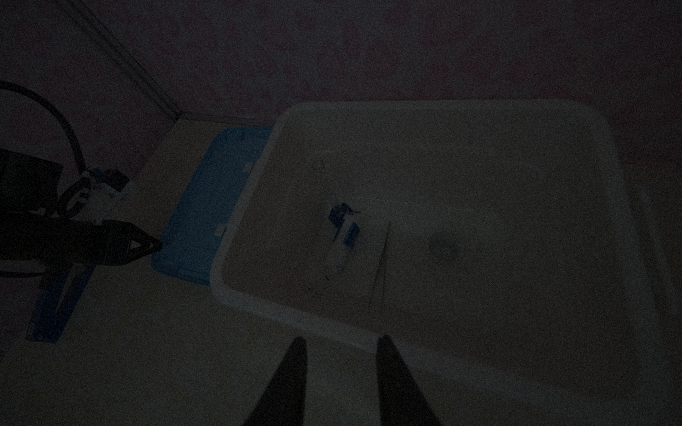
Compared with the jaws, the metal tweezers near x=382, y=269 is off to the right.
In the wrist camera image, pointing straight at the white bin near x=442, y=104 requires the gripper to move up.
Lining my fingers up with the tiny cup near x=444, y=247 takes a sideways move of 160 millimetres right.
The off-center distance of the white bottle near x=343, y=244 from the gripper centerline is 10 millimetres right.
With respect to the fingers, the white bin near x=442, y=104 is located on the right.
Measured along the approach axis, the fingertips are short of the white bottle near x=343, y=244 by 240 millimetres.
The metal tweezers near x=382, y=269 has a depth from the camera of 361 millimetres.
